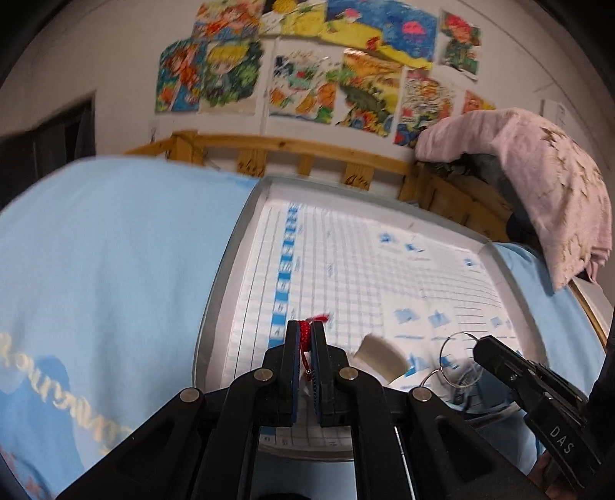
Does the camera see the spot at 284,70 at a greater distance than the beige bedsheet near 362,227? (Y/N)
Not in view.

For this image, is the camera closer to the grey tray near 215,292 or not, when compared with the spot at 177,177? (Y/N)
Y.

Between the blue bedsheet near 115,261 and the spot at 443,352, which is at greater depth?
spot at 443,352

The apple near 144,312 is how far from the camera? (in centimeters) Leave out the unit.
No apple in view.

